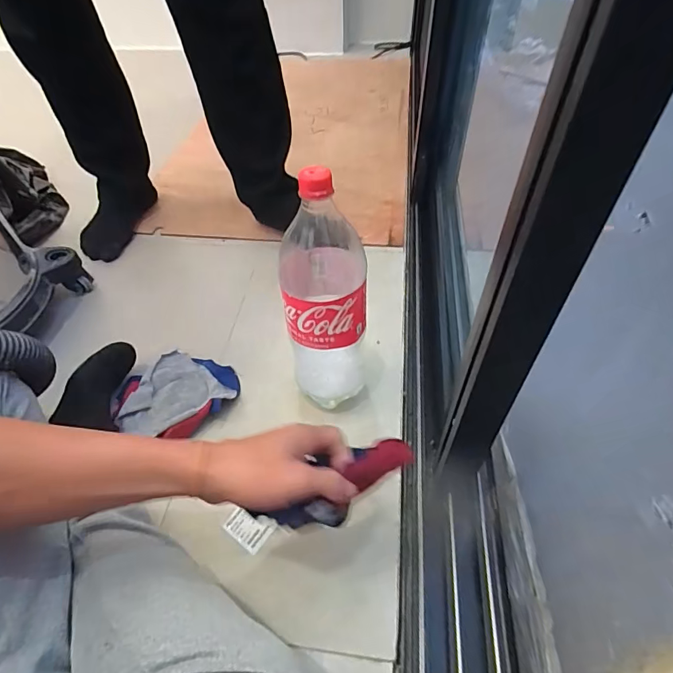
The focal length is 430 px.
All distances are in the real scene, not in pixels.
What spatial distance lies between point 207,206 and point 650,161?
743mm

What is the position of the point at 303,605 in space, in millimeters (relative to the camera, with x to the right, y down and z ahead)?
(-33, 262, 423)

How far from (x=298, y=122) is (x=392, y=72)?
34.0cm

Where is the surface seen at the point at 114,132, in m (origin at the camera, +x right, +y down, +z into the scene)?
(-0.430, -0.394, 0.804)

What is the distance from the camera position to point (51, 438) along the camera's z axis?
0.293m

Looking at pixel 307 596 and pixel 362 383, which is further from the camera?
pixel 362 383

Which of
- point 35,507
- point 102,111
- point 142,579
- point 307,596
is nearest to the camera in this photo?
point 35,507

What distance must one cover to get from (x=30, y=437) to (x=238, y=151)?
59.4 centimetres

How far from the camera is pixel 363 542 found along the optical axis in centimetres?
45.9

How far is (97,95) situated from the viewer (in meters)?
0.763

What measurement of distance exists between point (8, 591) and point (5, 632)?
28 millimetres

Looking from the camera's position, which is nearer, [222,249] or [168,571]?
[168,571]

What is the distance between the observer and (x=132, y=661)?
0.904 ft

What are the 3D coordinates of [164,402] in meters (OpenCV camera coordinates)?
(-0.228, 0.087, 0.559)

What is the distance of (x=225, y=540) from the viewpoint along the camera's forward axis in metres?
0.462

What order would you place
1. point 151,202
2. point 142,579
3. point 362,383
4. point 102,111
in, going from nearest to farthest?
1. point 142,579
2. point 362,383
3. point 102,111
4. point 151,202

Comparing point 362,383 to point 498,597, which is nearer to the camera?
point 498,597

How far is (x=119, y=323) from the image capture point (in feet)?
2.299

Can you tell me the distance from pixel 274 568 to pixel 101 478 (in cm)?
22.6

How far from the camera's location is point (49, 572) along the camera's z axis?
35.9cm

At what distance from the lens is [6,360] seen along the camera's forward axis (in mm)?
388

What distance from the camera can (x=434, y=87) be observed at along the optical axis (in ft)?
2.564

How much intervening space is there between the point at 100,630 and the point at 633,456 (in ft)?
2.108
